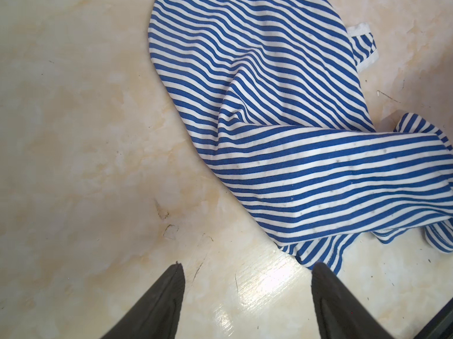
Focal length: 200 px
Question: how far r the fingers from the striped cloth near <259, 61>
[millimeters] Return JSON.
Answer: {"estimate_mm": 210}

